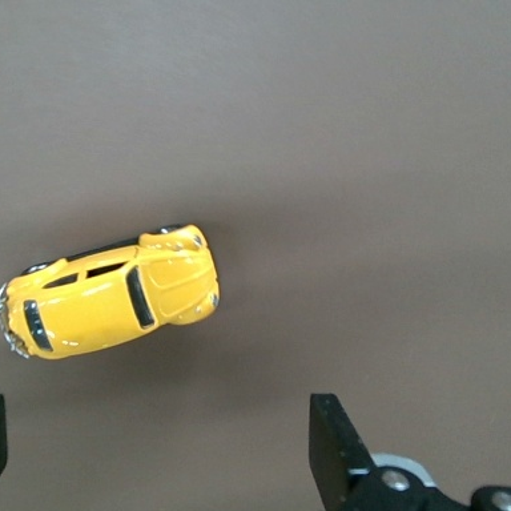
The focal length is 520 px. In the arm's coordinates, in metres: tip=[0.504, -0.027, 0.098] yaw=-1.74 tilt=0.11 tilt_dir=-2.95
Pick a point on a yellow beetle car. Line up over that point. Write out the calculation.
Yellow beetle car: pixel (91, 301)
Going straight down, the gripper lands at: (163, 308)
Offset right in the picture: about -0.033 m
Offset up in the picture: about 0.007 m
Picture right, in the arm's axes = (cos(yaw), sin(yaw)) = (cos(-1.74), sin(-1.74)) = (-0.168, -0.986)
Picture up, in the arm's axes = (-sin(yaw), cos(yaw)) = (0.986, -0.168)
Move = offset right * picture right + offset up * picture up = -0.033 * (-0.168, -0.986) + 0.007 * (0.986, -0.168) = (0.012, 0.031) m
Target = tip + move = (0.504, -0.027) + (0.012, 0.031) = (0.516, 0.004) m
Distance to move = sqrt(0.012^2 + 0.031^2) = 0.033 m
Lined up before the move (within 0.02 m)? 0.033 >= 0.02, so no
